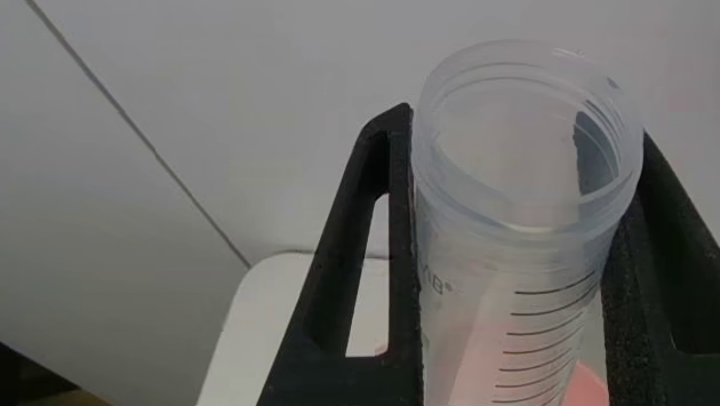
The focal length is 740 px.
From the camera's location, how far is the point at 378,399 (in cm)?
7.5

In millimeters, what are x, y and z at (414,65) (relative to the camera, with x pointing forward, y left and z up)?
(292, -22, 55)

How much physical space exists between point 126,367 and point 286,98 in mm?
591

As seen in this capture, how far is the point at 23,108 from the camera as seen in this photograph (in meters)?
0.391

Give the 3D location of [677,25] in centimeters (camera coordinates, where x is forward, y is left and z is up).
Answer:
(24.1, -11.0, 6.1)

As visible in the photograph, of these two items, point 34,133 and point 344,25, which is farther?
point 34,133

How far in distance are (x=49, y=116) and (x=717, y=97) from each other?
0.319 m

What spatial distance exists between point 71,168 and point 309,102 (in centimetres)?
18.1

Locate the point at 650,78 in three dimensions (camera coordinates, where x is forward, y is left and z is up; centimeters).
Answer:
(26.6, -11.0, 4.7)

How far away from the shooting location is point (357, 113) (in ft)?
1.078

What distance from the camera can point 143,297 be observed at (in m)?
0.615

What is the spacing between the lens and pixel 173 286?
57.7 centimetres

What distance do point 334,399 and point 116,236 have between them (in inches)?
18.39

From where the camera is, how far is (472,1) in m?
0.255

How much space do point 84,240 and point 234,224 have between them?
13.9 cm

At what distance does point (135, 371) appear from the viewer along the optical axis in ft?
2.747

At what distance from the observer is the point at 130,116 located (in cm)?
37.3

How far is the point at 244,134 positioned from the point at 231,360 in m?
0.153

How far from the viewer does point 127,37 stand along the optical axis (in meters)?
0.319
